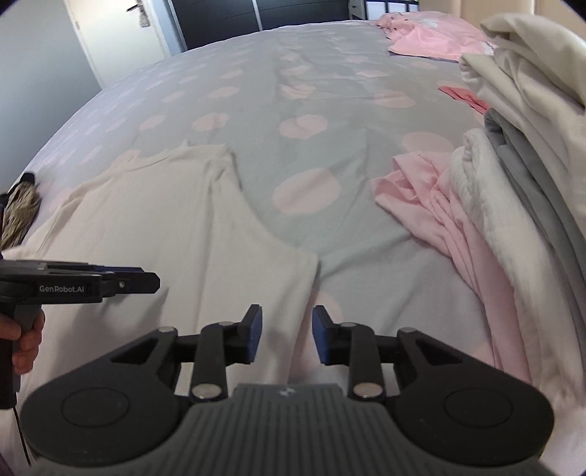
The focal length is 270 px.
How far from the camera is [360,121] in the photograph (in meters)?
0.37

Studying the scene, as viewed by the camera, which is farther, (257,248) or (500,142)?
(257,248)

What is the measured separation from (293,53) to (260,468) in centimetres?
87.7

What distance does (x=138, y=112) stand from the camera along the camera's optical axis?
594 millimetres

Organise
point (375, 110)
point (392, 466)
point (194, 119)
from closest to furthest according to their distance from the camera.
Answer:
point (392, 466) → point (375, 110) → point (194, 119)

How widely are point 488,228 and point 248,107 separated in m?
0.45

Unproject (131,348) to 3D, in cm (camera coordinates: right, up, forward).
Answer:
(-4.9, -3.2, 7.1)

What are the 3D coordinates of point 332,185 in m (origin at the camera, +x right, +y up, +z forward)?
(0.046, 0.066, 0.289)

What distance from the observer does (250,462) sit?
0.04 m

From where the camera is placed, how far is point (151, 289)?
0.709ft

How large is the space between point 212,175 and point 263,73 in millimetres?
420

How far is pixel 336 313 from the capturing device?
0.670 ft

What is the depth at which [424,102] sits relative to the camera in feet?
1.27

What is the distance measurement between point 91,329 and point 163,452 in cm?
26.9

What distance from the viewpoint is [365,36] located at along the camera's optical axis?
29.51 inches

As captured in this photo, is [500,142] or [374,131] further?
[374,131]

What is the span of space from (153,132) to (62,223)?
10.09 inches

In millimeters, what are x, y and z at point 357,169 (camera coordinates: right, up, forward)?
(77, 87, 298)

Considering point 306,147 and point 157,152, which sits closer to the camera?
point 306,147

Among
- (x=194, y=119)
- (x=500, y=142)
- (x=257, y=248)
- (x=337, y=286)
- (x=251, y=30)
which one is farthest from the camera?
(x=251, y=30)

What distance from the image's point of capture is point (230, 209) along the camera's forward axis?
28.9cm

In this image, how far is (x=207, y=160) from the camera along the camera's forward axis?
35.4cm

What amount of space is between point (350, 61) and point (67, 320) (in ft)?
2.48
